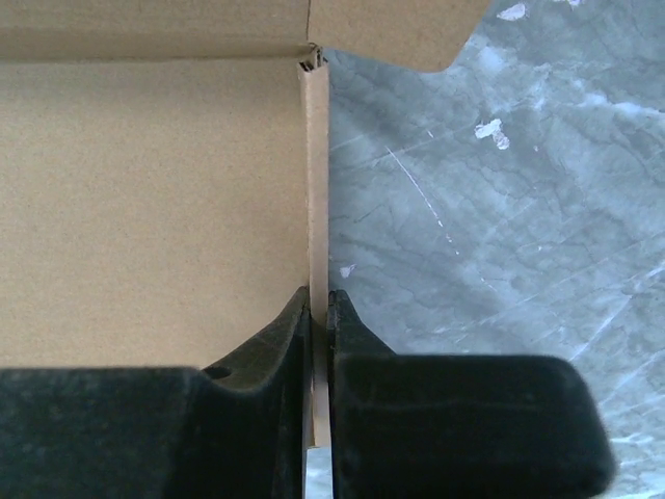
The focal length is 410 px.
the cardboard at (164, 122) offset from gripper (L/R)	left 4.8 centimeters
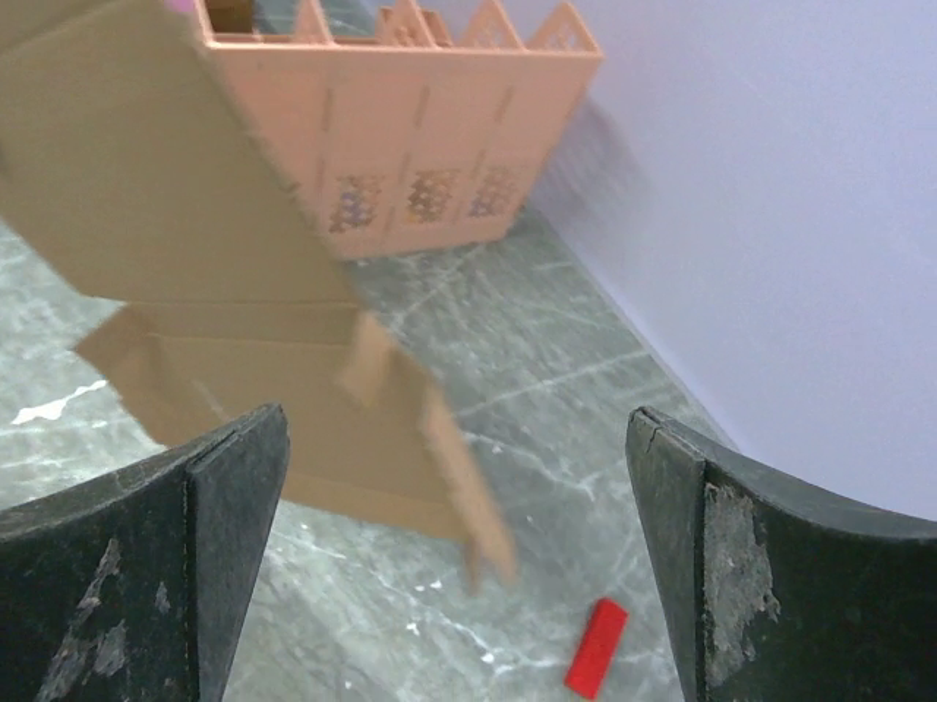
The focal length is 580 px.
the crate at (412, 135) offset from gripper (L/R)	left 5.8 centimeters
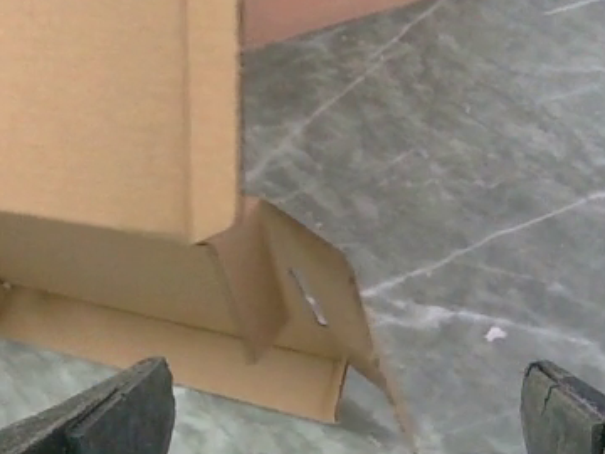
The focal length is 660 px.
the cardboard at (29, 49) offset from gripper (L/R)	left 8.8 centimeters
